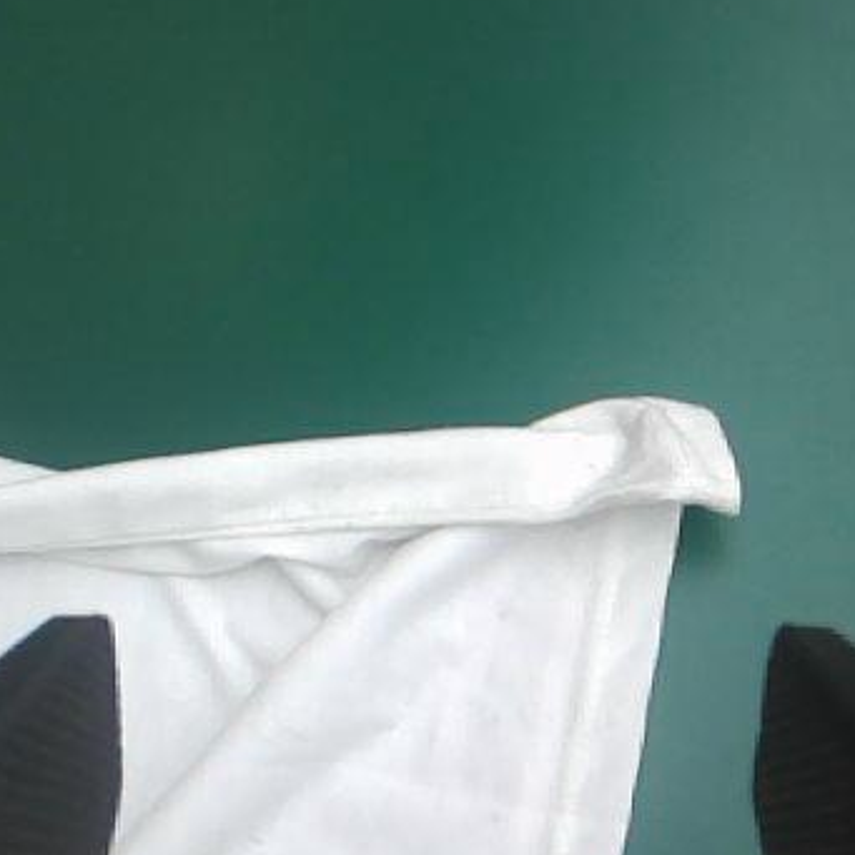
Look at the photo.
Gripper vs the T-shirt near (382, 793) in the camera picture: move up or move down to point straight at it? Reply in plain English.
The gripper should go down.
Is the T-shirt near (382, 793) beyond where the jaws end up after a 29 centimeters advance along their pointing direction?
No.
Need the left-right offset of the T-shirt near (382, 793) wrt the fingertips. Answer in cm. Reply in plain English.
Probably 1.4 centimeters left.
